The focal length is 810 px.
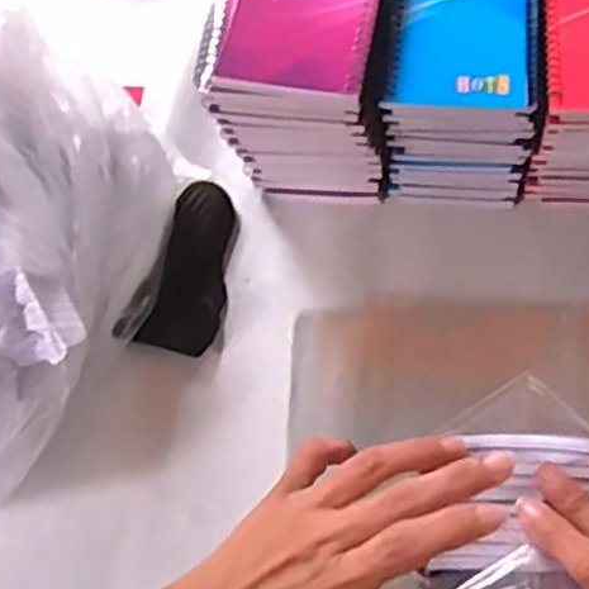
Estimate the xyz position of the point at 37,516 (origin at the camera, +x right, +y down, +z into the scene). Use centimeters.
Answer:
(-14.4, 12.7, 50.9)

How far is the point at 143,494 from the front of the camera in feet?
1.669

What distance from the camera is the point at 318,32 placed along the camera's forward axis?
45.7cm

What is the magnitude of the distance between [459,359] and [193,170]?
229 millimetres

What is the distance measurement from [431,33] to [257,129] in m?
0.119

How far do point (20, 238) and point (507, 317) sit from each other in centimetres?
29.4

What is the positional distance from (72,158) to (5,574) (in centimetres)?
24.1

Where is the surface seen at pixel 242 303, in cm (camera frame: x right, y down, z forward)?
(-3.1, 0.5, 55.4)

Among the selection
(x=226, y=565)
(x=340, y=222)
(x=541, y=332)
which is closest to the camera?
(x=226, y=565)

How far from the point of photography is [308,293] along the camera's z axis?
1.809 ft

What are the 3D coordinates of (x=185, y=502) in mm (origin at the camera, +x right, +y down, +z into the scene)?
(-61, 123, 506)

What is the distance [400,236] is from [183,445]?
0.644ft

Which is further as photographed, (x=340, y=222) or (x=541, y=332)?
(x=340, y=222)

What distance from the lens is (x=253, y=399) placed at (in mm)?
529

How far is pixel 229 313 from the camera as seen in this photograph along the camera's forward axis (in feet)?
1.811

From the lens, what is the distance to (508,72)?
45.2 cm

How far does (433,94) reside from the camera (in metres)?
0.458

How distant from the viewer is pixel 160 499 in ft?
1.664

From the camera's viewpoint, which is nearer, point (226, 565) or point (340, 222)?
point (226, 565)

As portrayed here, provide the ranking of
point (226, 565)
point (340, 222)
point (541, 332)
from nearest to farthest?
point (226, 565)
point (541, 332)
point (340, 222)

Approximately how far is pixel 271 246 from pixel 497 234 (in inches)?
6.12

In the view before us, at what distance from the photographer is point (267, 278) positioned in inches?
22.01
